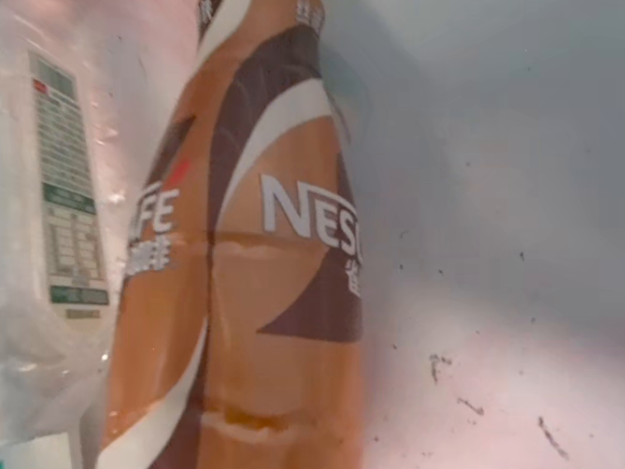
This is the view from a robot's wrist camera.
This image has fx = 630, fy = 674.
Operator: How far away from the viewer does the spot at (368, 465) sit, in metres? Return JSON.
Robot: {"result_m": 0.181}
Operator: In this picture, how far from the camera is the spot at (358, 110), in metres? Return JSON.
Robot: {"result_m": 0.192}
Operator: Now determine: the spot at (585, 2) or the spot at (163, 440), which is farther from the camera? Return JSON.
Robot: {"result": "spot at (585, 2)"}
